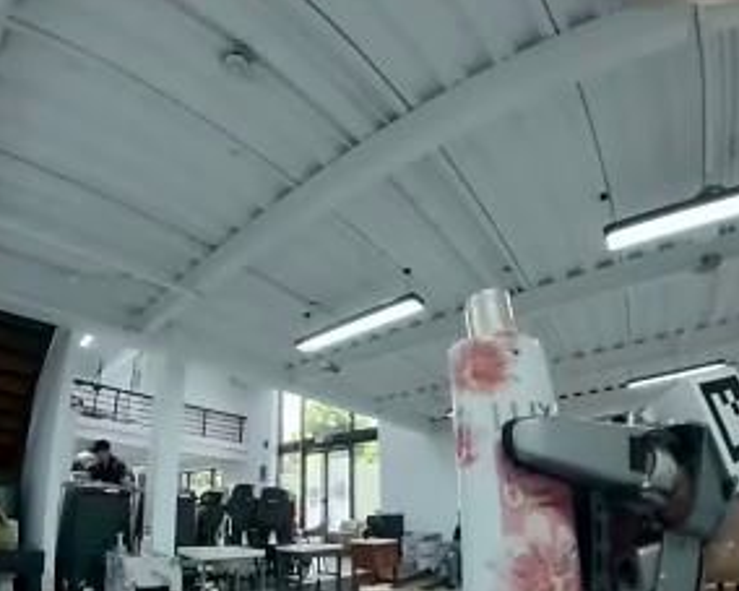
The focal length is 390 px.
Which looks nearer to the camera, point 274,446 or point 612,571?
point 612,571

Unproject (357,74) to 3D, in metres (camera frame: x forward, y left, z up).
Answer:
(1.780, 0.027, 0.996)

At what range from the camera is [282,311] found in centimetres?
353.6

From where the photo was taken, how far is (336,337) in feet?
10.717

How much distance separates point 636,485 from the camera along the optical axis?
6.95 inches

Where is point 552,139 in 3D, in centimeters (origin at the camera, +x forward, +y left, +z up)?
(210.9, -96.4, 85.7)

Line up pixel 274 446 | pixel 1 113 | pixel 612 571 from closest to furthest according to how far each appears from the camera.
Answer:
pixel 612 571
pixel 1 113
pixel 274 446

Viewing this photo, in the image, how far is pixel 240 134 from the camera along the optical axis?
1971mm

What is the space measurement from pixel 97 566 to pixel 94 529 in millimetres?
319

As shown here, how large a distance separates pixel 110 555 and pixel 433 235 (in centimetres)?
333.3

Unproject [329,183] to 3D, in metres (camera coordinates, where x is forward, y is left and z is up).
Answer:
(2.171, 0.203, 0.603)

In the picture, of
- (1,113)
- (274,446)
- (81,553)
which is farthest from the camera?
(274,446)

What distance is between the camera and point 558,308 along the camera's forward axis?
10.829 ft

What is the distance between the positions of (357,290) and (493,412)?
312.7 centimetres

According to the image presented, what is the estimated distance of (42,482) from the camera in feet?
7.506

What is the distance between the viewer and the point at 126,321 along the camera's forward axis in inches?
123.14

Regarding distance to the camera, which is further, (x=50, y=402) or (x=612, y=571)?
(x=50, y=402)

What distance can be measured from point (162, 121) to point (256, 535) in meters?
3.976

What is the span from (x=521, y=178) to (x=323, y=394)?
3425 mm

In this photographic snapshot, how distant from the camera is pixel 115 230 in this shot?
2.387 metres

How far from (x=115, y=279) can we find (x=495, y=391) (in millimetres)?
3348

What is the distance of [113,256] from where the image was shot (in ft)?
8.515

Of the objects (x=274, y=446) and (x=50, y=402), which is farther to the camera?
(x=274, y=446)
